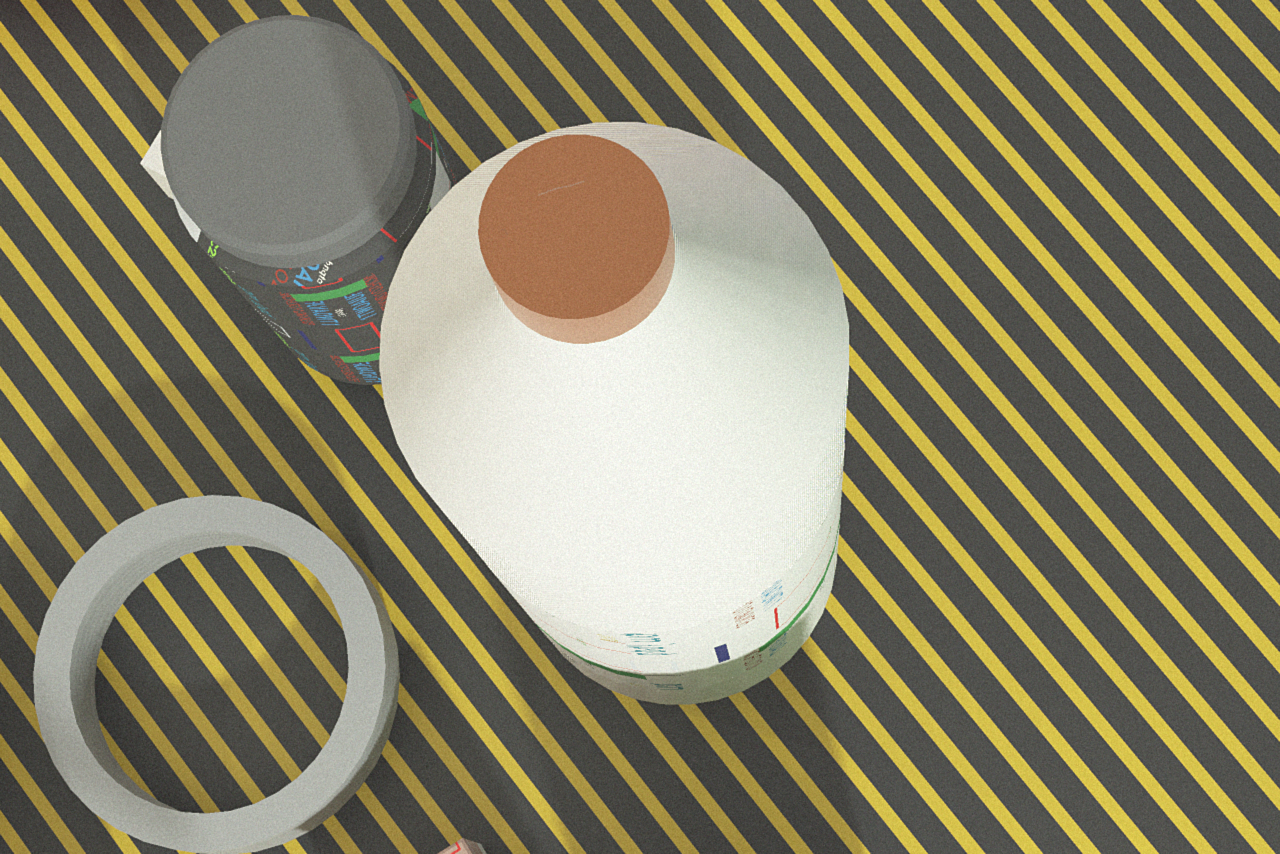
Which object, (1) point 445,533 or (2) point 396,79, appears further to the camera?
(1) point 445,533

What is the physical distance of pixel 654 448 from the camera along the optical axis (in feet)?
1.40

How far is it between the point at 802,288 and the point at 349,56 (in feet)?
0.59

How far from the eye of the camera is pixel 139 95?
729 mm

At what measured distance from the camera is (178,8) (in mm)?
734

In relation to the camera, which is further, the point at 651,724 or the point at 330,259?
the point at 651,724

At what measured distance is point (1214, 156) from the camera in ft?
2.31

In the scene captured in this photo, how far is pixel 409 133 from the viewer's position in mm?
584

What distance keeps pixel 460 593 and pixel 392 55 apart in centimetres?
16.0

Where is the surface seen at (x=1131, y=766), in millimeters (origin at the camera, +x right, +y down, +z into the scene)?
(132, 91, 670)

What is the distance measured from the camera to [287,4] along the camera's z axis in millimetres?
732

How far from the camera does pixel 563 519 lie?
44.2 cm

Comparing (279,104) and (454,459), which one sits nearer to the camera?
(454,459)

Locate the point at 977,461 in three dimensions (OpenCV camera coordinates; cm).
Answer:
(9.4, 1.0, 69.0)

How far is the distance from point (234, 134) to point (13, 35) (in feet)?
0.60

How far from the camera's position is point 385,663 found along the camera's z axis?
666 mm

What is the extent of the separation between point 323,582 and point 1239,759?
0.25m
